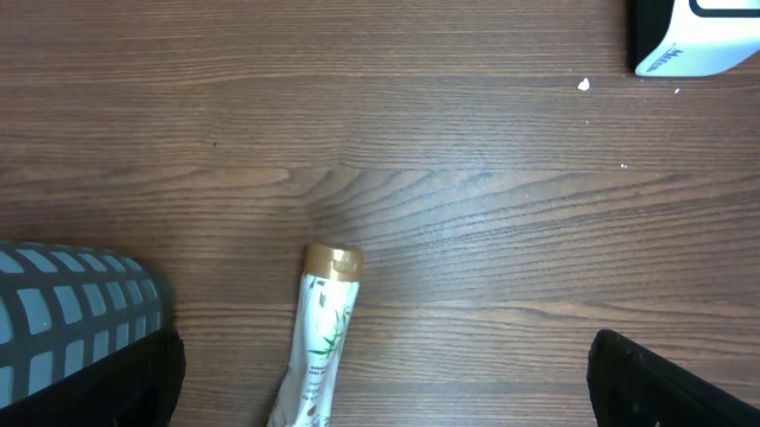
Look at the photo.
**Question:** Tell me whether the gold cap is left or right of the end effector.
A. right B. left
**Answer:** B

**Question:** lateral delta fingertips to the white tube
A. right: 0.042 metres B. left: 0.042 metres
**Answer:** B

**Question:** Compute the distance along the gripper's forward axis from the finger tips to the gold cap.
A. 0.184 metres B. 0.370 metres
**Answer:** A

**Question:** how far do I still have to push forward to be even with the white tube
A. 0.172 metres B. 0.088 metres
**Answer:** A

